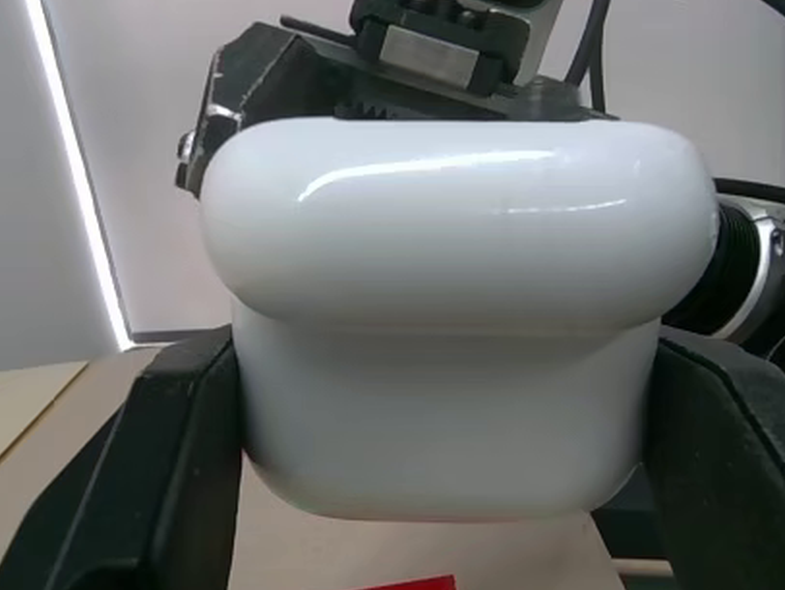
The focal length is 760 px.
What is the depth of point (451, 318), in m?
0.08
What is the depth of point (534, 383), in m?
0.09
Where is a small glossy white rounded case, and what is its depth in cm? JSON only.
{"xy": [455, 289], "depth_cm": 7.5}
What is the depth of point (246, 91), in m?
0.12
